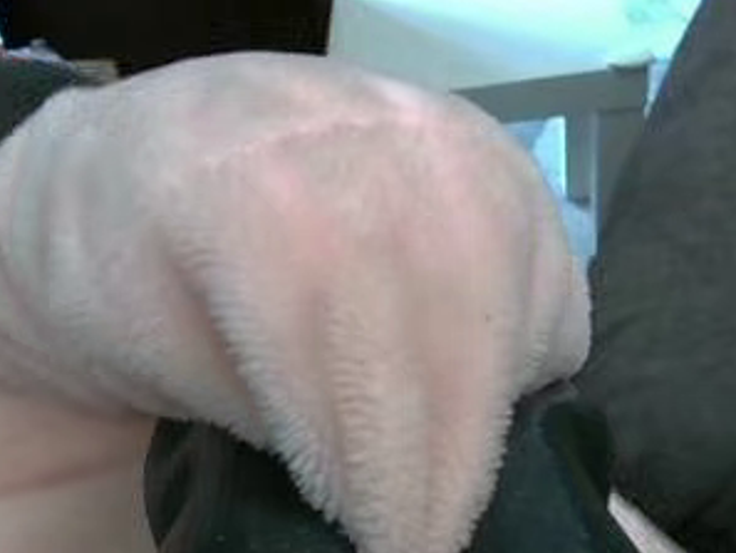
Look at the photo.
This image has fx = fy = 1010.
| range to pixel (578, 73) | 104 cm |
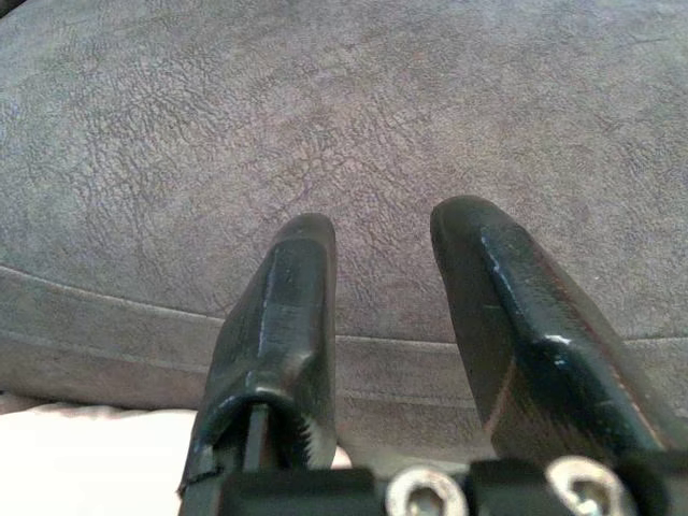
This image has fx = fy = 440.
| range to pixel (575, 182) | 18 cm |
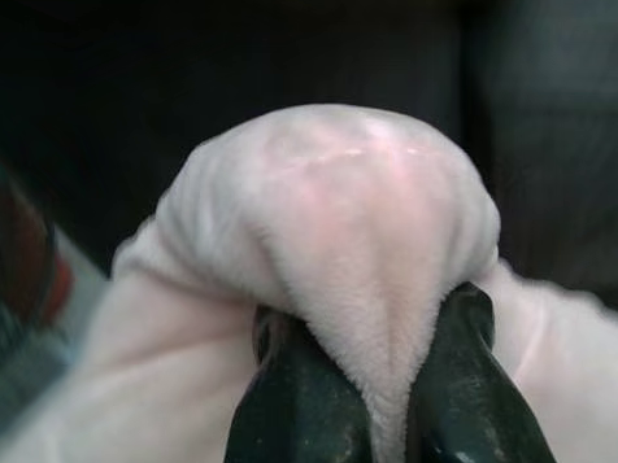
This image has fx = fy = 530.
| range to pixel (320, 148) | 8 cm |
